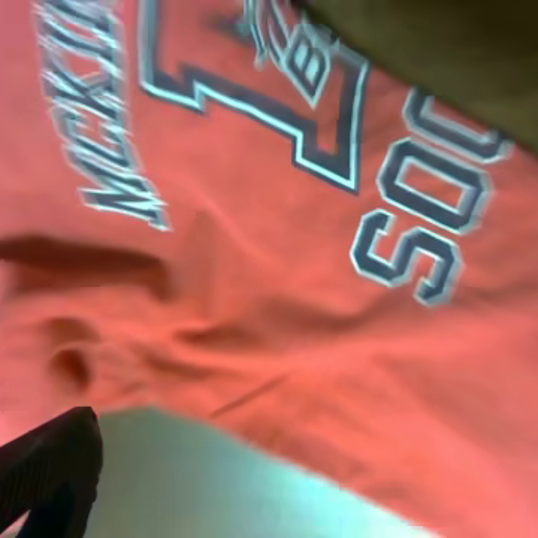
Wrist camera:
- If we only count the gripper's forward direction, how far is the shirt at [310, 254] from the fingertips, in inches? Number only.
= 5.7
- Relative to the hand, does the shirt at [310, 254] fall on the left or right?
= left
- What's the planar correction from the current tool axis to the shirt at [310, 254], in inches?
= left 0.5, down 0.8
